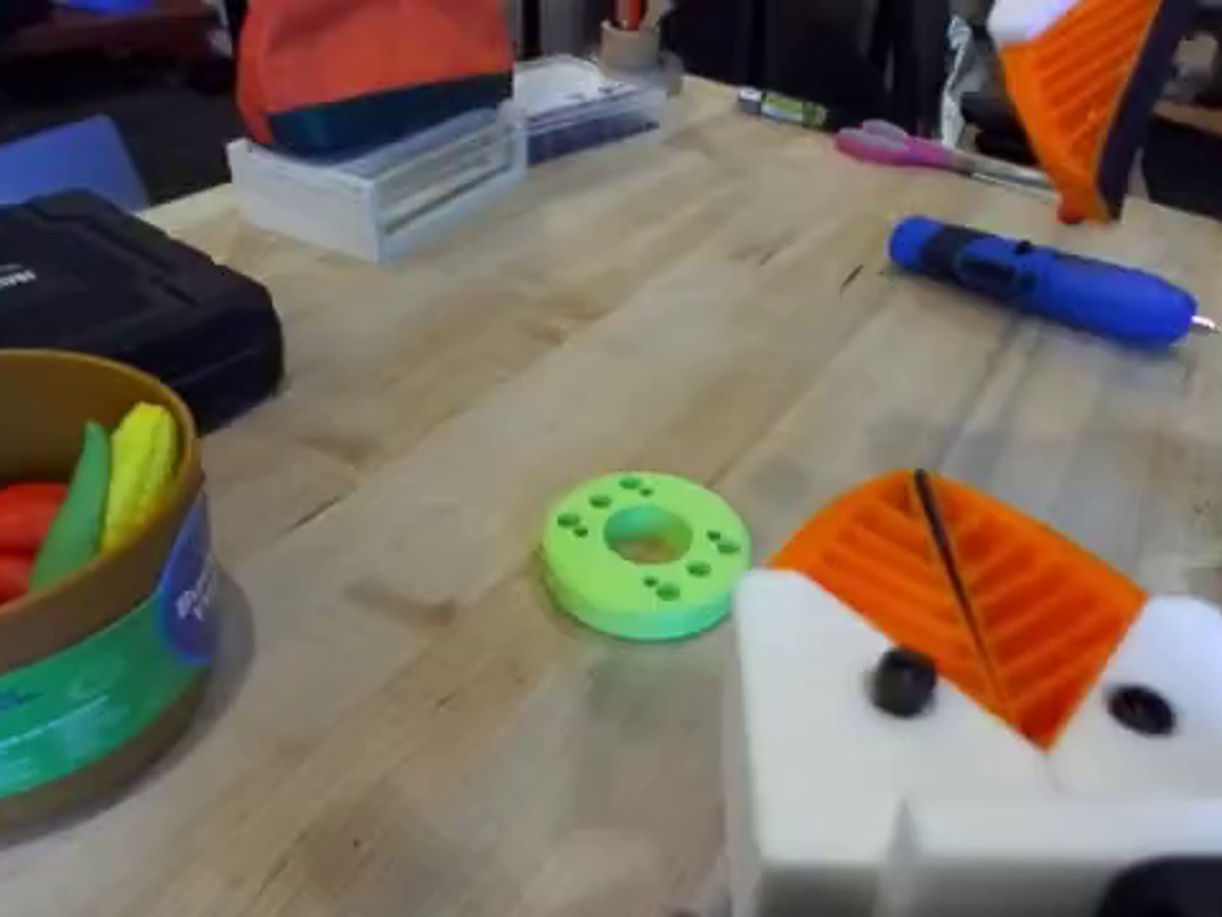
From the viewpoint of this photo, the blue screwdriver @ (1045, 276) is 61 cm away.
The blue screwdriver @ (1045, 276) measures 4 cm across.
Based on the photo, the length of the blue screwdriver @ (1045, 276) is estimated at 20 cm.
